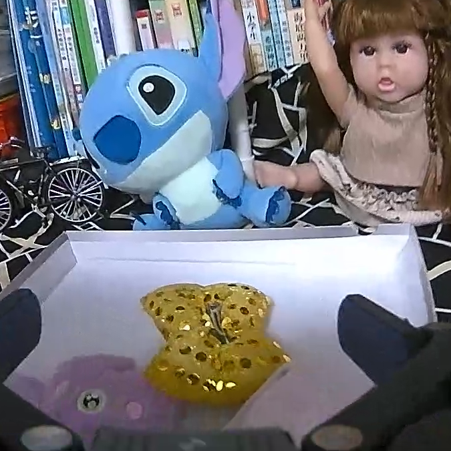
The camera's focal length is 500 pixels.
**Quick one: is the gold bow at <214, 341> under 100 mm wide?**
yes

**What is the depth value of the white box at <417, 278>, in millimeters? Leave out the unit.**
309

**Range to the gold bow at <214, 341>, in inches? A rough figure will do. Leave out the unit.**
10

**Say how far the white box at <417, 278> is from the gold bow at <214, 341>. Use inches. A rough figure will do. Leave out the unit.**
6

